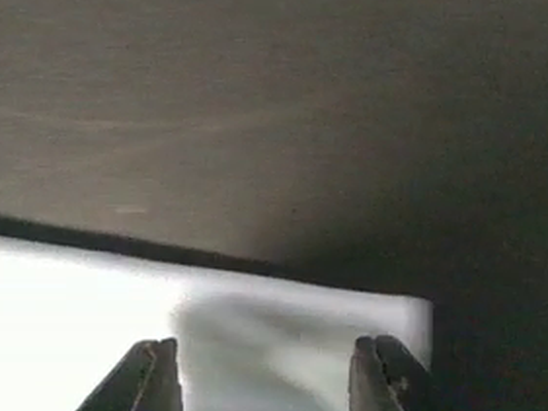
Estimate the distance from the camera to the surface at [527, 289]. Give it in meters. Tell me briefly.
Depth: 0.096 m.

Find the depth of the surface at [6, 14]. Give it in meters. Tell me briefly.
Close to 0.106 m.

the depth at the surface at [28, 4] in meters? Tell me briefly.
It's about 0.106 m away.

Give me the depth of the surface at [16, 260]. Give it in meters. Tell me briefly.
About 0.111 m from the camera.

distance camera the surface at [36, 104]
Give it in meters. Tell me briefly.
Maybe 0.107 m.

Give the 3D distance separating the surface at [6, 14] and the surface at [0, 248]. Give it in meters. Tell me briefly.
About 0.034 m apart.

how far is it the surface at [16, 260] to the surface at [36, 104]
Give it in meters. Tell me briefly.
Somewhere around 0.023 m.

